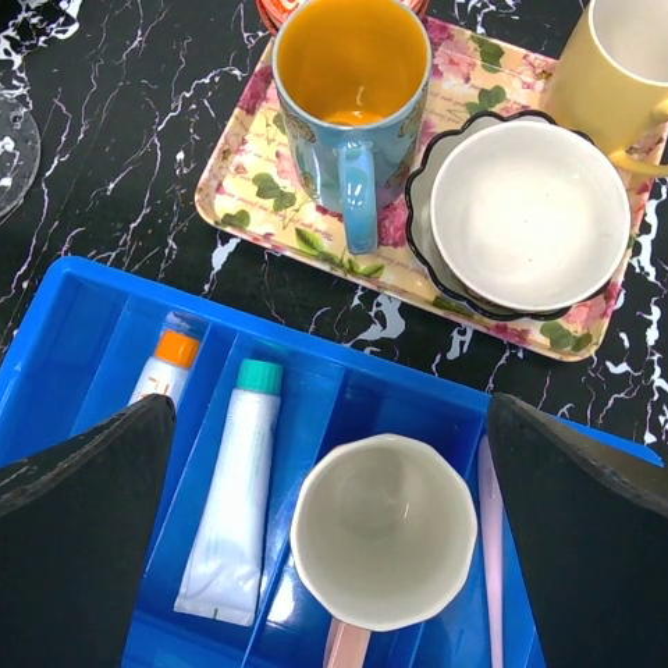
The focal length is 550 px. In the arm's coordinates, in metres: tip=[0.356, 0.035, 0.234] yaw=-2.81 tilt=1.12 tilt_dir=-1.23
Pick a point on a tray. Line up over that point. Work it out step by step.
Tray: pixel (482, 73)
Going straight down, the gripper lands at: (337, 437)
Offset right in the image ~ 0.110 m
Offset up in the image ~ 0.278 m
Image right, in the arm's axes = (cos(yaw), sin(yaw)) = (cos(-2.81), sin(-2.81)) = (-0.946, -0.326)
Image up, in the arm's axes = (-sin(yaw), cos(yaw)) = (0.326, -0.946)
Move = offset right * image right + offset up * image up = 0.110 * (-0.946, -0.326) + 0.278 * (0.326, -0.946) = (-0.013, -0.299) m
New position = tip + move = (0.356, 0.035) + (-0.013, -0.299) = (0.343, -0.264) m
Distance to move = sqrt((-0.013)**2 + (-0.299)**2) = 0.299 m
Already lined up (within 0.02 m)? 0.299 >= 0.02, so no
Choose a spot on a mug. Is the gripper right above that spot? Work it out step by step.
Mug: pixel (352, 59)
Going straight down, the gripper lands at: (337, 437)
Offset right in the image ~ 0.010 m
Offset up in the image ~ 0.228 m
Image right, in the arm's axes = (cos(yaw), sin(yaw)) = (cos(-2.81), sin(-2.81)) = (-0.946, -0.326)
Image up, in the arm's axes = (-sin(yaw), cos(yaw)) = (0.326, -0.946)
Move = offset right * image right + offset up * image up = 0.010 * (-0.946, -0.326) + 0.228 * (0.326, -0.946) = (0.065, -0.219) m
New position = tip + move = (0.356, 0.035) + (0.065, -0.219) = (0.421, -0.184) m
Distance to move = sqrt(0.065**2 + (-0.219)**2) = 0.228 m
Lined up (within 0.02 m)? 0.228 >= 0.02, so no
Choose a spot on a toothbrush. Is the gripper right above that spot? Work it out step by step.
Toothbrush: pixel (486, 487)
Going straight down, the gripper lands at: (337, 437)
Offset right in the image ~ 0.092 m
Offset up in the image ~ -0.024 m
Image right, in the arm's axes = (cos(yaw), sin(yaw)) = (cos(-2.81), sin(-2.81)) = (-0.946, -0.326)
Image up, in the arm's axes = (-sin(yaw), cos(yaw)) = (0.326, -0.946)
Move = offset right * image right + offset up * image up = 0.092 * (-0.946, -0.326) + (-0.024) * (0.326, -0.946) = (-0.095, -0.007) m
New position = tip + move = (0.356, 0.035) + (-0.095, -0.007) = (0.261, 0.028) m
Distance to move = sqrt((-0.095)**2 + (-0.007)**2) = 0.095 m
Lined up (within 0.02 m)? 0.095 >= 0.02, so no
